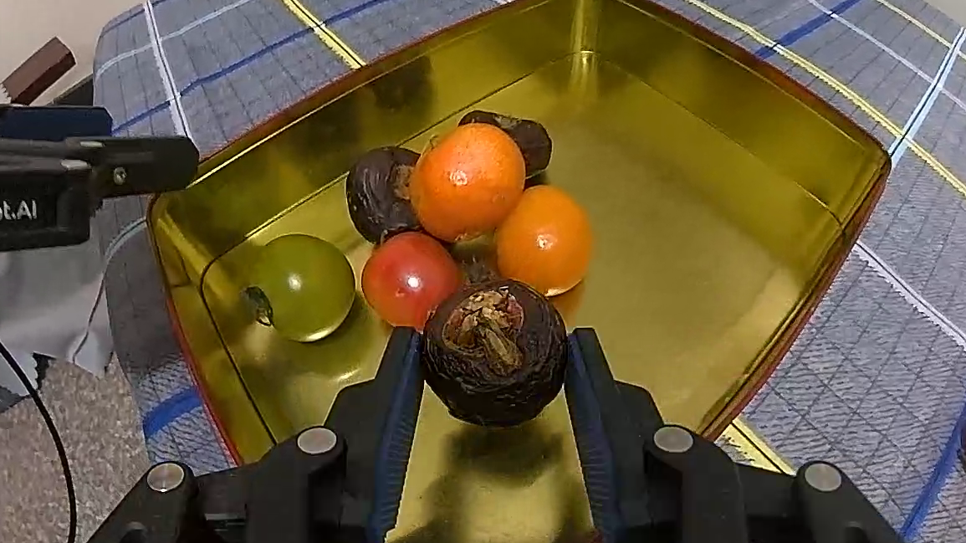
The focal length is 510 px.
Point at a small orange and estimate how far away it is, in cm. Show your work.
Position in the image: (544, 242)
Edges: (509, 216), (586, 268)
Span in pixels = sqrt((586 - 509)^2 + (268 - 216)^2) = 93 px
Actual span: about 3.1 cm
Distance = focal length * actual span / span in pixels = 510 * 3.1 / 93 = 17.0 cm
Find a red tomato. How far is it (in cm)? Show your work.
Position in the image: (409, 272)
Edges: (377, 313), (439, 242)
Span in pixels = sqrt((439 - 377)^2 + (313 - 242)^2) = 94 px
Actual span: about 3.1 cm
Distance = focal length * actual span / span in pixels = 510 * 3.1 / 94 = 16.8 cm
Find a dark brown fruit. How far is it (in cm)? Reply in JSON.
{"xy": [493, 359], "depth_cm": 10.4}
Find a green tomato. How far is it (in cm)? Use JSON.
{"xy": [302, 291], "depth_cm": 15.6}
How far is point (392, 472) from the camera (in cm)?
7.9
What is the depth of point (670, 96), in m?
0.25
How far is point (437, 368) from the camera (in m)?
0.11
